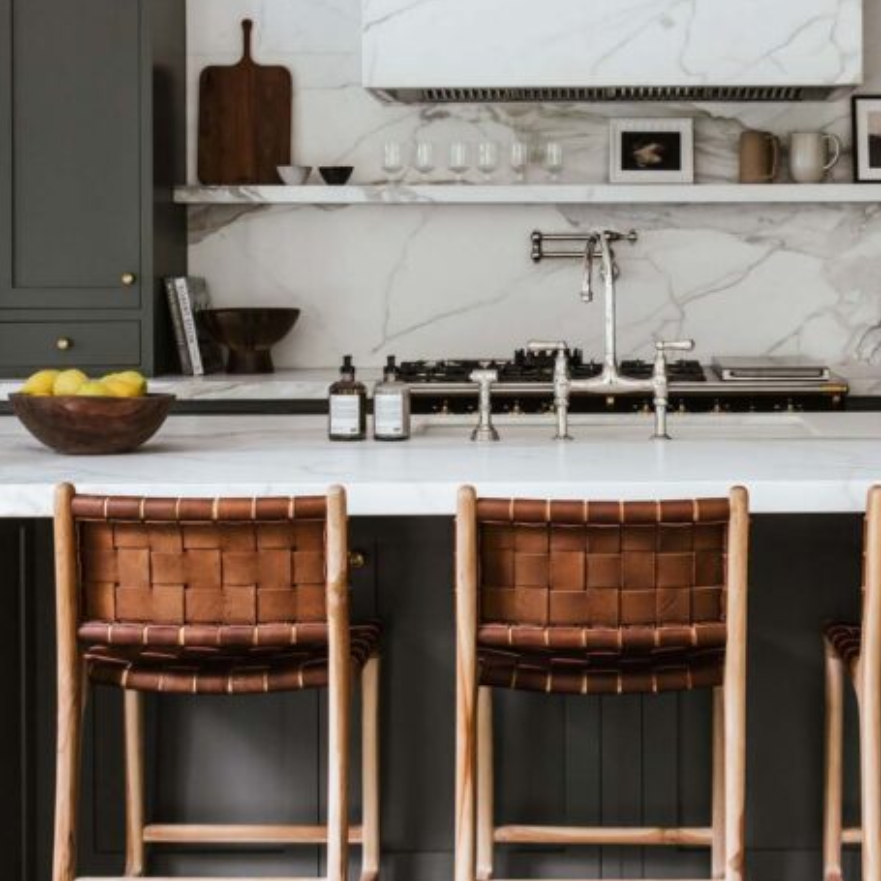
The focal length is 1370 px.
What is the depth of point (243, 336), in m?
4.45
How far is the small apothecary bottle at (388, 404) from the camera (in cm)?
253.3
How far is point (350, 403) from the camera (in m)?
2.54
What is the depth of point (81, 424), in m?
2.30
